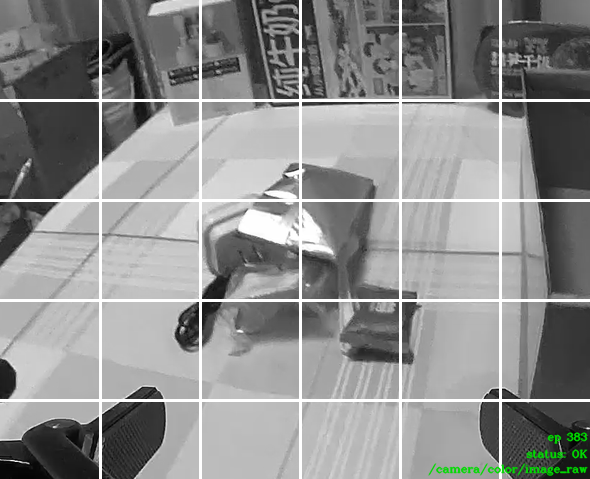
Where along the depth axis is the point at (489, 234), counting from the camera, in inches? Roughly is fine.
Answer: ~18 inches
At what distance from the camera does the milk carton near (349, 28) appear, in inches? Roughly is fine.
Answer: ~27 inches
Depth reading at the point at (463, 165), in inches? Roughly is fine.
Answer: ~22 inches
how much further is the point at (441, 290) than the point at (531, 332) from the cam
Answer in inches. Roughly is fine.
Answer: ~6 inches
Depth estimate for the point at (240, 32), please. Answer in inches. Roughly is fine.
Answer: ~28 inches
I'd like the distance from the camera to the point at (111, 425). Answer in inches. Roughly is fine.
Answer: ~4 inches
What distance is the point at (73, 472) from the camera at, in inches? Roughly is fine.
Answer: ~3 inches
